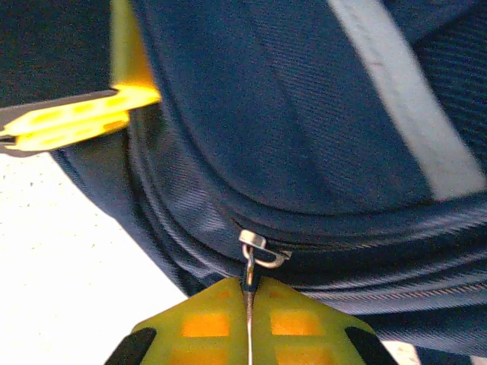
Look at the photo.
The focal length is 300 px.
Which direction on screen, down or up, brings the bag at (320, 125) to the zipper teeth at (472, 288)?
down
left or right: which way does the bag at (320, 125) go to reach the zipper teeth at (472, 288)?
right
